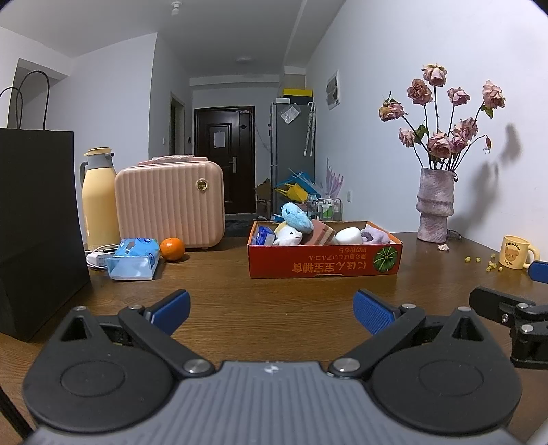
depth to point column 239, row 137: 471.8 centimeters.
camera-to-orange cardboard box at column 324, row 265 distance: 50.6 centimeters.
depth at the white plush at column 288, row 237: 54.4 centimeters.
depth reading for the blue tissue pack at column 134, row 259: 47.1 centimeters.
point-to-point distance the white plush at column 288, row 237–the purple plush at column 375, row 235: 19.7 centimeters.
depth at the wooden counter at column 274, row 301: 42.5 centimeters.
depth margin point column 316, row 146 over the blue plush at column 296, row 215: 255.9 centimeters.
